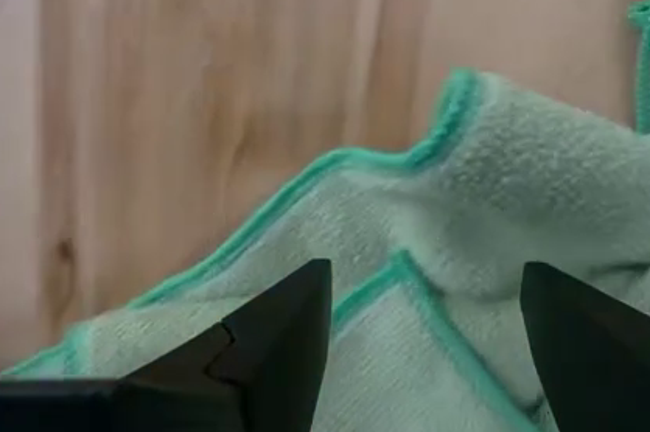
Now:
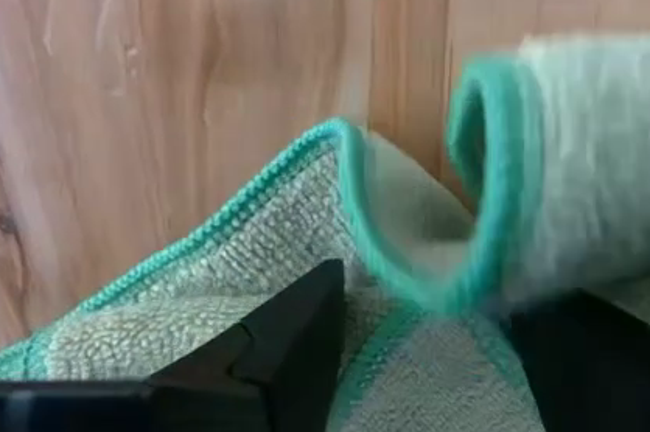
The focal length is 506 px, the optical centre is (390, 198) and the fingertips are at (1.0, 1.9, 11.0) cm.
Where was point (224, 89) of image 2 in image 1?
[251, 166]
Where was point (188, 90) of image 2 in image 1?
[226, 163]
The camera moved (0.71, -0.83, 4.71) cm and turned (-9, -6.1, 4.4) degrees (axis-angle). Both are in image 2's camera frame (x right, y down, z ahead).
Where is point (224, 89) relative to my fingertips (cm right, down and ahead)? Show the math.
In image 1: (251, 166)
Lens distortion: small
Without the rotation = (251, 166) rotated by (9, 6.1, -4.4) degrees = (300, 95)
Shift in x = 300 − 224 = 76 px
Pixels from centre = 300 − 390 = -90 px
Depth = (focal length × move right − pixels from centre × move ahead) / shift = (506 × 0.71 − (-90) × 4.71) / 76 = (359.26 − (-423.9)) / 76 = 783.16 / 76 = 10.3 cm
Right of the camera = (x − centre x) × depth / focal length = (224 − 390) × 10.3 / 506 = -3.4 cm
Down from the camera = (y − centre y) × depth / focal length = (89 − 198) × 10.3 / 506 = -2.2 cm
From the fingertips = (right, down, depth) − fingertips = (-3.4, -2.2, 10.3) − (1.0, 1.9, 11.0) = (-4.4, -4.1, -0.7) cm
Between the fingers? no
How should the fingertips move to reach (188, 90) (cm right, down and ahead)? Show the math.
In image 1: (226, 163)
Lens distortion: small
Without the rotation = (226, 163) rotated by (9, 6.1, -4.4) degrees = (276, 94)
Shift in x = 276 − 188 = 88 px
Pixels from centre = 276 − 390 = -114 px
Depth = (focal length × move right − pixels from centre × move ahead) / shift = (506 × 0.71 − (-114) × 4.71) / 88 = (359.26 − (-536.94)) / 88 = 896.2 / 88 = 10.2 cm
Right of the camera = (x − centre x) × depth / focal length = (188 − 390) × 10.2 / 506 = -4.1 cm
Down from the camera = (y − centre y) × depth / focal length = (90 − 198) × 10.2 / 506 = -2.2 cm
From the fingertips = (right, down, depth) − fingertips = (-4.1, -2.2, 10.2) − (1.0, 1.9, 11.0) = (-5.1, -4.1, -0.8) cm
Between the fingers? no
